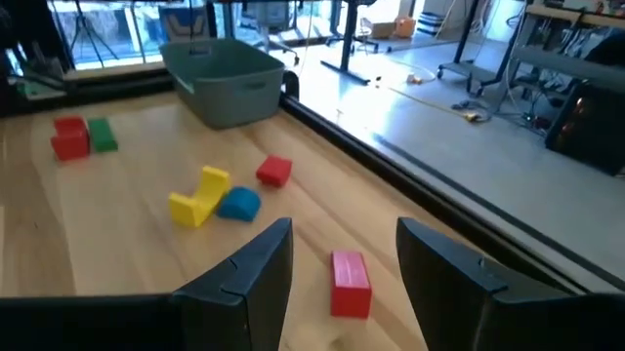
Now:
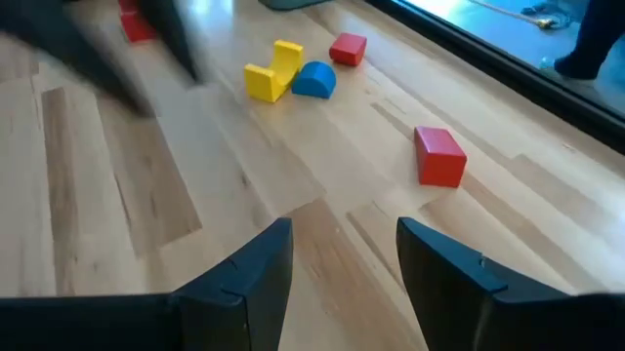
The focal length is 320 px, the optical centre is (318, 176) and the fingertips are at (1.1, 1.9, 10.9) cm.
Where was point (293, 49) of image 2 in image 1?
[219, 176]
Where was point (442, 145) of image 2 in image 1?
[354, 272]
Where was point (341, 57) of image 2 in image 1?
[267, 179]
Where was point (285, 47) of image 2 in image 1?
[212, 174]
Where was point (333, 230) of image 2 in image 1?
out of view
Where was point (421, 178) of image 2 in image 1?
[332, 310]
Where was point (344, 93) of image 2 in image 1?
[268, 214]
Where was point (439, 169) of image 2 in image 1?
[348, 301]
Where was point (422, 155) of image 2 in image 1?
[333, 286]
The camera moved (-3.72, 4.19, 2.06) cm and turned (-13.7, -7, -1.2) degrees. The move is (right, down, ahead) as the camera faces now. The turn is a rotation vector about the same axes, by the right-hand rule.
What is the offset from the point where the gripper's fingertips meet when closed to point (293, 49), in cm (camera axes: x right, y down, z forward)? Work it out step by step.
Match in image 1: (219, 176)
Lens distortion: small
Without the rotation = (219, 176) rotated by (13.7, 7, 1.2) degrees = (259, 97)
Disparity in y = 97 - 49 = 48 px
Pixels from centre = 97 - 176 = -79 px
Depth = (focal length × move down - pixels from centre × move ahead) / disparity = (320 × 4.19 - (-79) × 2.06) / 48 = (1340.8 - (-162.74)) / 48 = 1503.54 / 48 = 31.3 cm
Right of the camera = (x - centre x) × depth / focal length = (293 - 318) × 31.3 / 320 = -2.4 cm
Down from the camera = (y - centre y) × depth / focal length = (49 - 176) × 31.3 / 320 = -12.4 cm
Offset = (right, down, depth) - fingertips = (-2.4, -12.4, 31.3) - (1.1, 1.9, 10.9) = (-3.5, -14.3, 20.4) cm
Would the fingertips close on that exact spot? no
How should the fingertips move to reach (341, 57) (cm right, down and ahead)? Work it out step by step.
Match in image 1: (267, 179)
Lens distortion: small
Without the rotation = (267, 179) rotated by (13.7, 7, 1.2) degrees = (307, 101)
Disparity in y = 101 - 57 = 44 px
Pixels from centre = 101 - 176 = -75 px
Depth = (focal length × move down - pixels from centre × move ahead) / disparity = (320 × 4.19 - (-75) × 2.06) / 44 = (1340.8 - (-154.5)) / 44 = 1495.3 / 44 = 34.0 cm
Right of the camera = (x - centre x) × depth / focal length = (341 - 318) × 34.0 / 320 = 2.4 cm
Down from the camera = (y - centre y) × depth / focal length = (57 - 176) × 34.0 / 320 = -12.6 cm
Offset = (right, down, depth) - fingertips = (2.4, -12.6, 34.0) - (1.1, 1.9, 10.9) = (1.3, -14.5, 23.1) cm
Would the fingertips close on that exact spot? no
